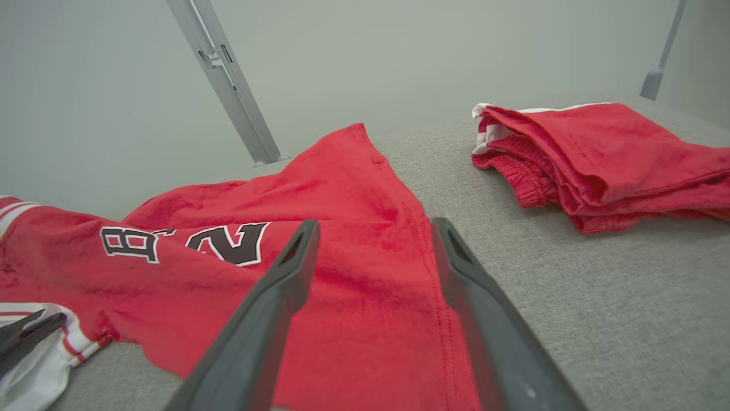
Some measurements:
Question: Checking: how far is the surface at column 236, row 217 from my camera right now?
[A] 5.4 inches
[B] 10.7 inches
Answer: B

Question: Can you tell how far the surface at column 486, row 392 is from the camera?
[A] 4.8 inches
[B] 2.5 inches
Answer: B

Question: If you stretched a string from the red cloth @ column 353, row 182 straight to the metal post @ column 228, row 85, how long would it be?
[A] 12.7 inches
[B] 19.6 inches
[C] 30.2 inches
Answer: B

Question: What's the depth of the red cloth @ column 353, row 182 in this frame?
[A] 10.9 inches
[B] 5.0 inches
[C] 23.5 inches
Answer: A

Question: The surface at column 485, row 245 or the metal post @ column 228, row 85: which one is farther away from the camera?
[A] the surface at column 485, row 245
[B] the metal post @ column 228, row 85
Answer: B

